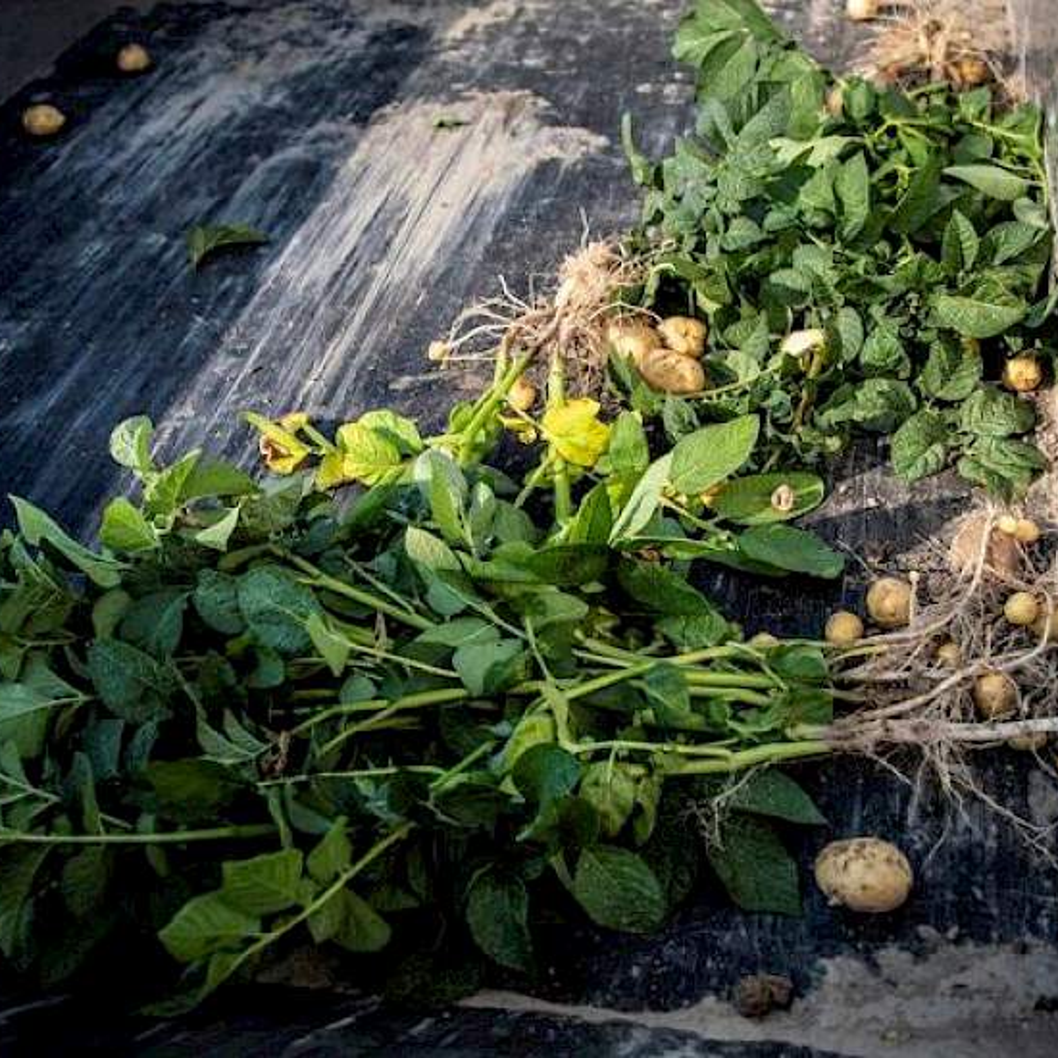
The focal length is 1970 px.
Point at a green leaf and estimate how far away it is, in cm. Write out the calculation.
Pixel: (66, 545)
Endpoints: (12, 506), (122, 581)
Span in pixels = sqrt((122 - 12)^2 + (581 - 506)^2) = 133 px
Physical span: about 8.9 cm
Distance = focal length * physical span / span in pixels = 1970 * 8.9 / 133 = 131.8 cm
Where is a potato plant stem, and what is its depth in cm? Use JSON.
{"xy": [127, 839], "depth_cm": 118.1}
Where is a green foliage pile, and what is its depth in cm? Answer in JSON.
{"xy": [370, 703], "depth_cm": 123.5}
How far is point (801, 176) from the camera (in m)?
1.58
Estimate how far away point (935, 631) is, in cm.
129.4
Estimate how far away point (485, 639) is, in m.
1.24
